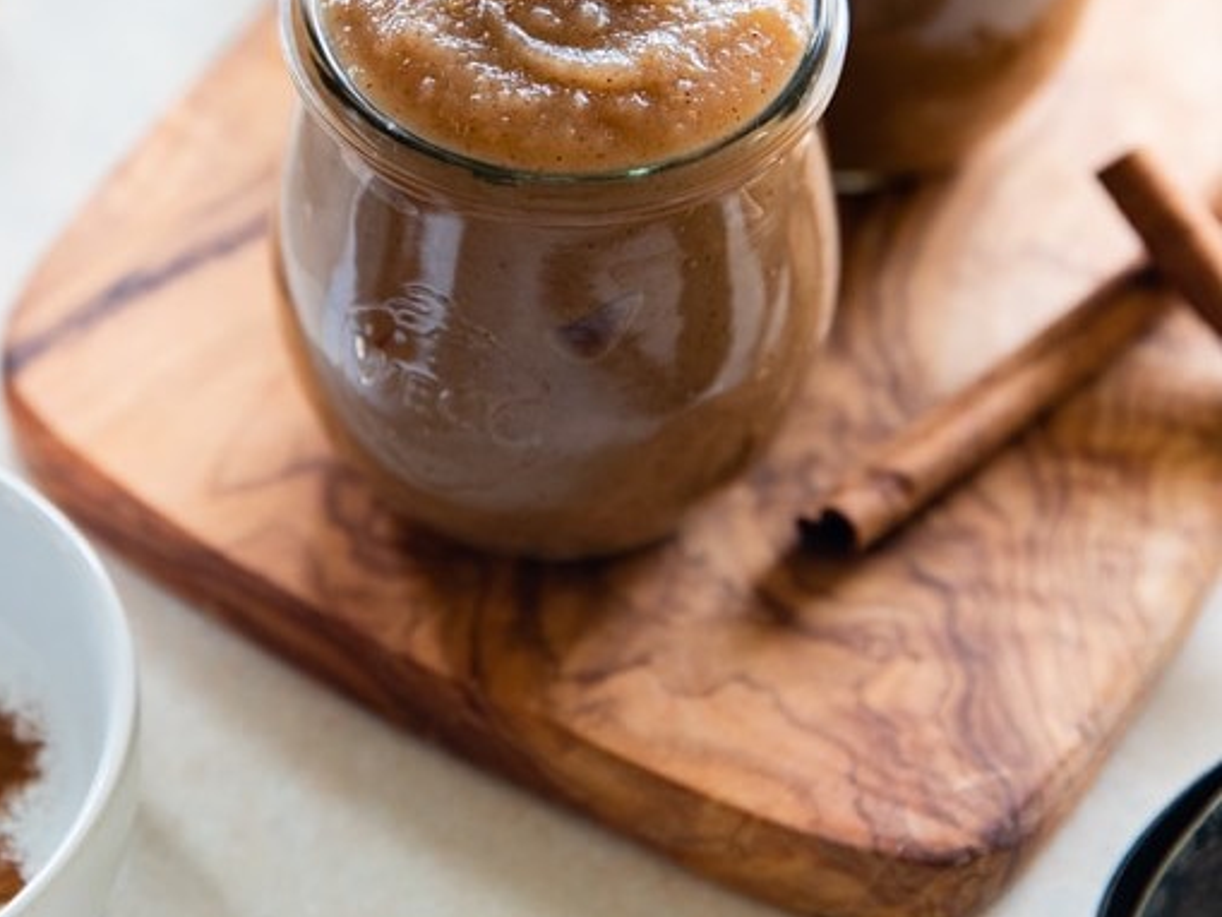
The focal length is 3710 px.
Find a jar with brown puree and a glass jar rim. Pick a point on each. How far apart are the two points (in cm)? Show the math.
Jar with brown puree: pixel (558, 176), depth ≈ 44.1 cm
Glass jar rim: pixel (567, 181), depth ≈ 44.1 cm
Gap across the image ≈ 0.1 cm
Depth gap = 44.1 - 44.1 = 0.0 cm
Distance = √(gap across the image² + depth gap²) = √(0.1² + 0.0²) = 0.1 cm
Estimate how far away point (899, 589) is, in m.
0.503
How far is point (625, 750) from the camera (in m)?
0.480
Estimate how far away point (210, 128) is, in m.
0.563
